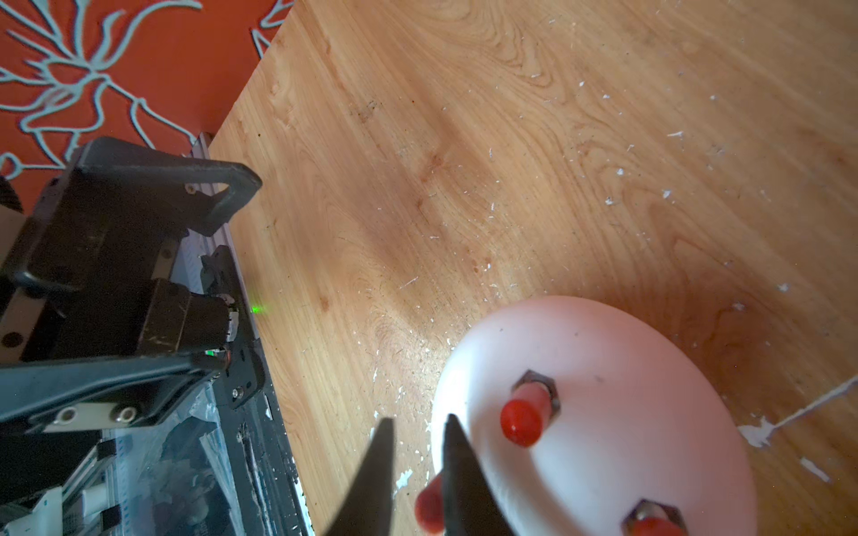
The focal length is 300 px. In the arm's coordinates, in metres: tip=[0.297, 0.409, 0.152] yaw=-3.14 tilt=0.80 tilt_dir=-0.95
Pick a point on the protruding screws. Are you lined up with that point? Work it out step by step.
Protruding screws: at (533, 379)
Going straight down, the gripper lands at: (456, 410)
Gap right in the picture: about 0.030 m
Gap up in the picture: about 0.015 m
Picture right, in the arm's axes = (cos(yaw), sin(yaw)) = (cos(-3.14), sin(-3.14)) = (-1.000, -0.002)
Picture up, in the arm's axes = (-sin(yaw), cos(yaw)) = (0.002, -1.000)
Move = gap right * picture right + gap up * picture up = 0.030 * (-1.000, -0.002) + 0.015 * (0.002, -1.000) = (-0.030, -0.015) m
Goal = tip + move = (0.297, 0.409) + (-0.030, -0.015) = (0.267, 0.394) m
Length of the move = sqrt((-0.030)^2 + (-0.015)^2) = 0.034 m
Lined up (within 0.02 m)? 0.034 >= 0.02, so no
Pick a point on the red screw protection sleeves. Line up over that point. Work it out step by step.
Red screw protection sleeves: at (523, 420)
Going straight down, the gripper lands at: (456, 410)
Gap right in the picture: about 0.031 m
Gap up in the picture: about 0.010 m, ignoring height (the point only appears below the landing spot because of the viewpoint)
Picture right, in the arm's axes = (cos(yaw), sin(yaw)) = (cos(-3.14), sin(-3.14)) = (-1.000, -0.002)
Picture up, in the arm's axes = (-sin(yaw), cos(yaw)) = (0.002, -1.000)
Move = gap right * picture right + gap up * picture up = 0.031 * (-1.000, -0.002) + 0.010 * (0.002, -1.000) = (-0.031, -0.010) m
Goal = tip + move = (0.297, 0.409) + (-0.031, -0.010) = (0.266, 0.399) m
Length of the move = sqrt((-0.031)^2 + (-0.010)^2) = 0.033 m
Lined up before the move (within 0.02 m)? 0.033 >= 0.02, so no
